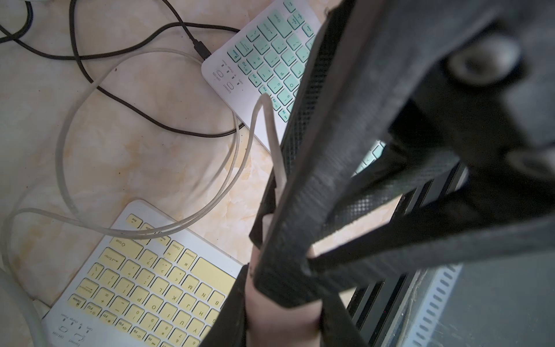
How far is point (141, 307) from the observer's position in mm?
206

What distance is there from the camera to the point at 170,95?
214 millimetres

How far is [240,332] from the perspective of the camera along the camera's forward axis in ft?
0.20

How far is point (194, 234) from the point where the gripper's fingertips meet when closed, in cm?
15.8

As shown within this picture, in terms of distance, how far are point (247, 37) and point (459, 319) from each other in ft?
1.54

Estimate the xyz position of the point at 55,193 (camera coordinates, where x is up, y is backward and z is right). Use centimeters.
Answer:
(-2.5, -19.3, -22.3)

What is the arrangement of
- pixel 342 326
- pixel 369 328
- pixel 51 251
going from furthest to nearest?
1. pixel 369 328
2. pixel 51 251
3. pixel 342 326

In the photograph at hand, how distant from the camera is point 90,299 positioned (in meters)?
0.20

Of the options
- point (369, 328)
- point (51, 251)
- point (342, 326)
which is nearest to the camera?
point (342, 326)

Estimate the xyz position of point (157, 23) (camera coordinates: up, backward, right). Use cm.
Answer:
(14.5, -21.1, -13.3)

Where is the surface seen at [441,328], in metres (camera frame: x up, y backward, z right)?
(-0.222, -0.282, 0.236)

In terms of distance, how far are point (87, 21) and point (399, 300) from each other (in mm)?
484

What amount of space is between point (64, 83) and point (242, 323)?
0.27 meters

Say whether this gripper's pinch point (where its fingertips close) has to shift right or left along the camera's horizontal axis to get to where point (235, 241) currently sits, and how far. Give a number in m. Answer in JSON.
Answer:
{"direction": "left", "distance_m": 0.052}

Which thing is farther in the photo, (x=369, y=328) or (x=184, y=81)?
(x=369, y=328)

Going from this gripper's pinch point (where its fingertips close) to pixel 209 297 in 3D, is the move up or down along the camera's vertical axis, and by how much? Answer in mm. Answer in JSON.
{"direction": "down", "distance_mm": 89}

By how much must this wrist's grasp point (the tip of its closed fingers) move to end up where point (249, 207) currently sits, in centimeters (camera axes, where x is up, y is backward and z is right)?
(0.5, -13.6, -3.7)

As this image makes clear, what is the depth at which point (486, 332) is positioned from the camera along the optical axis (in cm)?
29.9

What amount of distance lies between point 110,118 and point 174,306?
7.88 inches

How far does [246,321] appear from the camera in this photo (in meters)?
0.07

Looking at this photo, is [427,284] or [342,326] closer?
[342,326]

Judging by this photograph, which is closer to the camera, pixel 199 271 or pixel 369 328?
pixel 199 271

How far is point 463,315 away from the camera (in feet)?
0.95

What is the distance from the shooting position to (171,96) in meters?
0.21

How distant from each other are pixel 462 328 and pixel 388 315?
0.13 metres

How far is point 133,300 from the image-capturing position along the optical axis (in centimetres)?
20.3

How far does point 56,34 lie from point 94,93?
0.202ft
